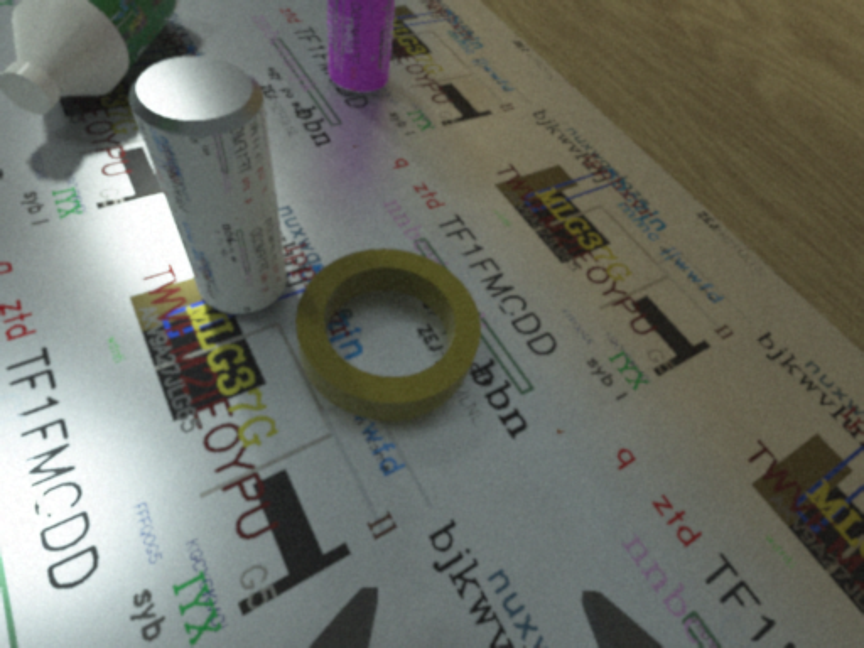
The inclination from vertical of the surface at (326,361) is 90°.
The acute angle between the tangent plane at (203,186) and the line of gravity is 0°.
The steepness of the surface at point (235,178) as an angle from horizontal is 90°.
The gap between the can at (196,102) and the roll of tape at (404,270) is 2 cm.
